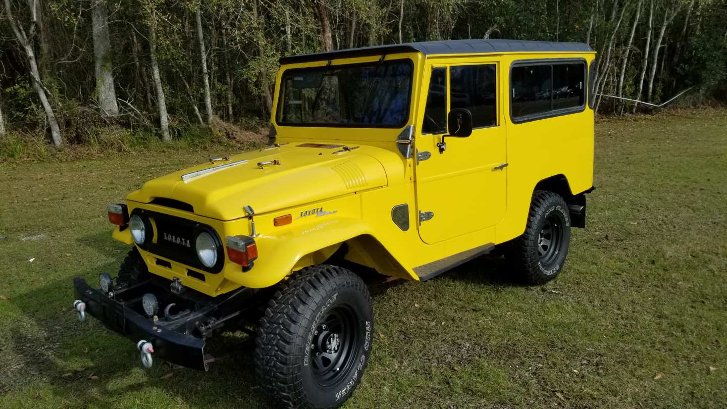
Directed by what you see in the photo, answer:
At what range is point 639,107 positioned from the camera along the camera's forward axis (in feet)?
64.7

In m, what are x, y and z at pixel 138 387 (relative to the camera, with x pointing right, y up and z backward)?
(-1.54, -1.25, -3.65)

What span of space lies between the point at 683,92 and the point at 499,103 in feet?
62.5

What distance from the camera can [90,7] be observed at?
13328mm

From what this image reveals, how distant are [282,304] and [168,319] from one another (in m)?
0.71

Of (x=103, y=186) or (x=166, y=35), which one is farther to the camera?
(x=166, y=35)

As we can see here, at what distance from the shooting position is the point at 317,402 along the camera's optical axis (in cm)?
315

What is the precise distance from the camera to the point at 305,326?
3.02 m

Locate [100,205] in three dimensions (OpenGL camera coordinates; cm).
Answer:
(-423, -2, -857)

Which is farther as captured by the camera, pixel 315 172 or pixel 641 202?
pixel 641 202

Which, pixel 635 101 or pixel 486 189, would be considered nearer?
pixel 486 189

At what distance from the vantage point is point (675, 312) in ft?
14.5

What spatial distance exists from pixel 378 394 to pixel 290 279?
39.9 inches

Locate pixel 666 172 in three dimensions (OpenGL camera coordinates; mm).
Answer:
(5471, 580, -9625)

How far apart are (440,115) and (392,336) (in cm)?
177

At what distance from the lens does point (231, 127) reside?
15.5 metres

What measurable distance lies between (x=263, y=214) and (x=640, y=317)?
3263mm

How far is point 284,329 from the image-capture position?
298 centimetres

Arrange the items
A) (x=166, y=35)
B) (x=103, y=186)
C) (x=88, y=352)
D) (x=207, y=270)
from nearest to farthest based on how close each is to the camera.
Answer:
(x=207, y=270) < (x=88, y=352) < (x=103, y=186) < (x=166, y=35)

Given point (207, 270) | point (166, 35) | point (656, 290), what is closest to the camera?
point (207, 270)

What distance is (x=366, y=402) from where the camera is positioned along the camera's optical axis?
3434 millimetres

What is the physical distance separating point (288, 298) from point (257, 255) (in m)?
0.32

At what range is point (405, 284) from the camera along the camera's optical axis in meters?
5.23
